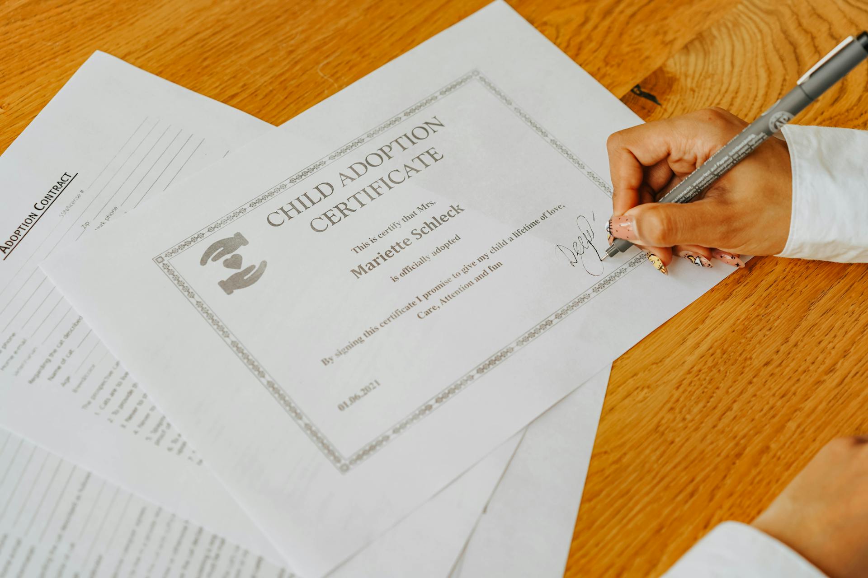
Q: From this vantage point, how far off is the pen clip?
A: 15.5 in
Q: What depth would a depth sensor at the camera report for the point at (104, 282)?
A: 17.6 in
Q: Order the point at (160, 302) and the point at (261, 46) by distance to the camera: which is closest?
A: the point at (160, 302)
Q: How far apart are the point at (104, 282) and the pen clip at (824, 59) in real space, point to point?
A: 15.3 in
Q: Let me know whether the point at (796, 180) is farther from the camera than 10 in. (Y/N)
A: Y
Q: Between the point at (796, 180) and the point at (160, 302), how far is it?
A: 14.2 in
